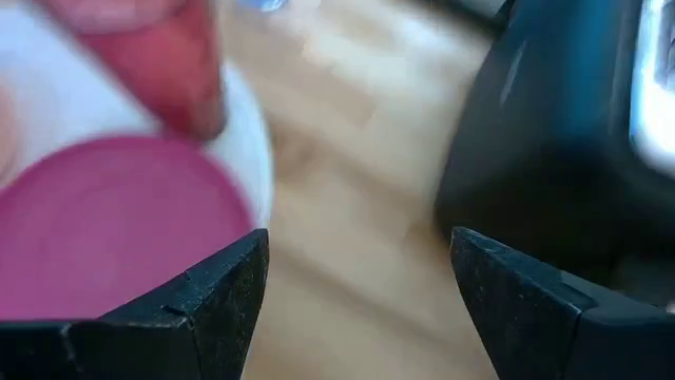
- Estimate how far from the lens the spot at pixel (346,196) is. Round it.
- 31 cm
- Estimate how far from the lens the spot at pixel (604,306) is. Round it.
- 6 cm
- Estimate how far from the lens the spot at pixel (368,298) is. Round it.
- 29 cm
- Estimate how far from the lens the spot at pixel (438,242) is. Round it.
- 31 cm
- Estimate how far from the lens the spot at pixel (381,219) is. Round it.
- 31 cm
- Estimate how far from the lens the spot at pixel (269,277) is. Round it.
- 29 cm
